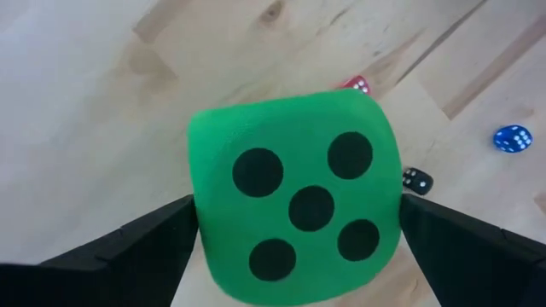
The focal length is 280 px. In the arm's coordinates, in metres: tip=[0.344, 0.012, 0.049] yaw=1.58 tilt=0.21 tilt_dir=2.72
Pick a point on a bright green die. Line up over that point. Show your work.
Bright green die: pixel (293, 200)
Where the gripper would land: (301, 204)
Gap right in the image ≈ -0.005 m
Gap up in the image ≈ 0.006 m
Image right, in the arm's axes = (cos(yaw), sin(yaw)) = (cos(1.58), sin(1.58)) = (-0.009, 1.000)
Image up, in the arm's axes = (-sin(yaw), cos(yaw)) = (-1.000, -0.009)
Move = gap right * image right + gap up * image up = -0.005 * (-0.009, 1.000) + 0.006 * (-1.000, -0.009) = (-0.006, -0.005) m
New position = tip + move = (0.344, 0.012) + (-0.006, -0.005) = (0.338, 0.007) m
Length of the move = sqrt((-0.006)^2 + (-0.005)^2) = 0.008 m
Lined up already (within 0.02 m)? 0.008 < 0.02, so yes
